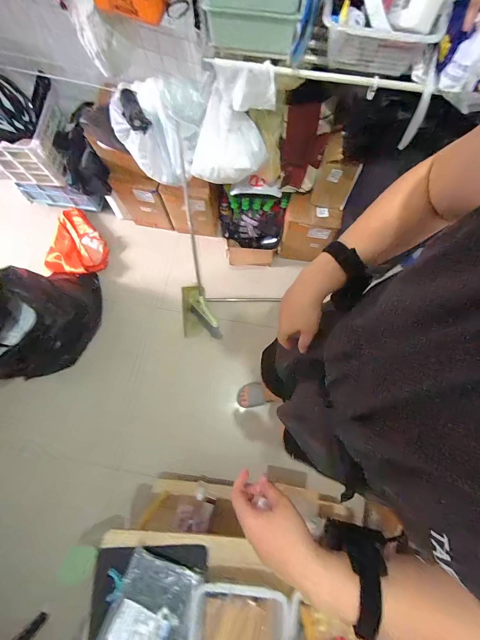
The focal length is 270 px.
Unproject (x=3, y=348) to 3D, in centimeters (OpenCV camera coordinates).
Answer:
(-100.4, 12.0, 113.7)

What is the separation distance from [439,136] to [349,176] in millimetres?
330

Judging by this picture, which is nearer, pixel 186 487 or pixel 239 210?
pixel 186 487

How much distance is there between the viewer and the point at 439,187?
30.4cm

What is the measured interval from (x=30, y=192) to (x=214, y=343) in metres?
1.448

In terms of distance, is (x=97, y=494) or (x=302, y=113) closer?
(x=302, y=113)

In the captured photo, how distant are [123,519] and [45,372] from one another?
79.8 centimetres

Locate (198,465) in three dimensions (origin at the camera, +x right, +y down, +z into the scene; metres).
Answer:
(-0.210, 0.727, 1.342)

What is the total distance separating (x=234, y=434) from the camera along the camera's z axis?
4.459 ft

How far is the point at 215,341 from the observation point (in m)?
1.411

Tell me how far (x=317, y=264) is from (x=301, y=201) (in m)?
1.029

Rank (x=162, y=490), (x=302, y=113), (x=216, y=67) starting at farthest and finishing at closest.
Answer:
(x=162, y=490) > (x=302, y=113) > (x=216, y=67)

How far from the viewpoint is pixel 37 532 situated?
4.788ft

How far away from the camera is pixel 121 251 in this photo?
1.651 metres

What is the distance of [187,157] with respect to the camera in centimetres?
100.9

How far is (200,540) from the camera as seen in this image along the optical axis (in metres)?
0.771

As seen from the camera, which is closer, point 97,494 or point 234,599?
point 234,599

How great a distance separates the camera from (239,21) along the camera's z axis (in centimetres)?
66.8

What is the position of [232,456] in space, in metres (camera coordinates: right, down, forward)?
(-0.040, 0.687, 1.347)

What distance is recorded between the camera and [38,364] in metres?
1.270

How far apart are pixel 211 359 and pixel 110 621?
3.050 feet

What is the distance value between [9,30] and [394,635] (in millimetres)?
1897

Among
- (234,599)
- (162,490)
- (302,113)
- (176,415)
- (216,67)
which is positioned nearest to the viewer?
(234,599)
